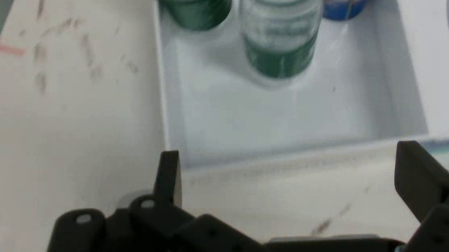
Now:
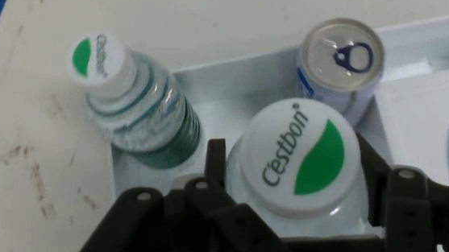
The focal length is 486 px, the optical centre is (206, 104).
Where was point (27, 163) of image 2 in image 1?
[77, 33]
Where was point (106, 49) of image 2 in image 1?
out of view
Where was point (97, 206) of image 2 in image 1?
[140, 70]
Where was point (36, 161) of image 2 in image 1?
[85, 31]
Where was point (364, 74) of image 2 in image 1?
out of view
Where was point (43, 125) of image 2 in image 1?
[90, 1]
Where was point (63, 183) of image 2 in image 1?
[109, 50]
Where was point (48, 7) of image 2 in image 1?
out of view
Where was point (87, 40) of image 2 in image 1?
out of view
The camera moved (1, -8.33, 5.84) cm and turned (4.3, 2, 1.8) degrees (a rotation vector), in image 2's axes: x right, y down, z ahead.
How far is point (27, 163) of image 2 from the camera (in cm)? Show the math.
Same point in image 1: (77, 33)
Lens distortion: small
Without the rotation = (77, 33) rotated by (-4.3, -2, -1.8) degrees = (58, 74)
Shift in y = 74 - 163 = -89 px
Pixels from centre = 74 - 104 = -30 px
Depth = (focal length × move down - pixels from centre × move ahead) / shift = (486 × (-8.33) - (-30) × 5.84) / (-89) = (-4048.38 - (-175.2)) / (-89) = -3873.18 / (-89) = 43.5 cm
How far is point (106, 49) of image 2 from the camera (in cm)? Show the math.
Same point in image 1: out of view, so can't triangulate
Estimated depth ≈ 24.9 cm
